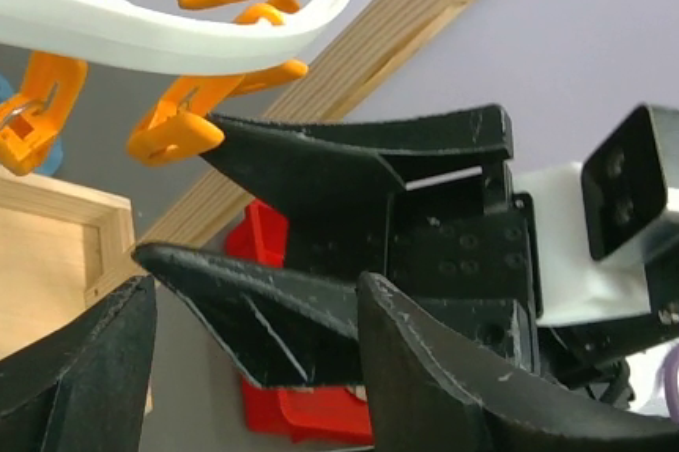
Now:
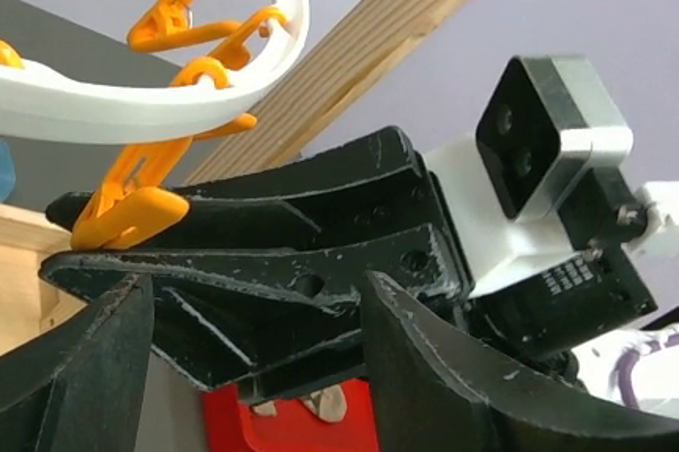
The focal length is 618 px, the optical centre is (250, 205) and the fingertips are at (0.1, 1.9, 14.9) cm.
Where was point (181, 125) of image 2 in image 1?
[238, 59]
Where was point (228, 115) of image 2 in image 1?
[279, 56]
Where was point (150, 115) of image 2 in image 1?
[213, 47]
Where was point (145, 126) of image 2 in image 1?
[207, 58]
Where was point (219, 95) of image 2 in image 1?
[276, 32]
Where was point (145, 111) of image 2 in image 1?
[210, 42]
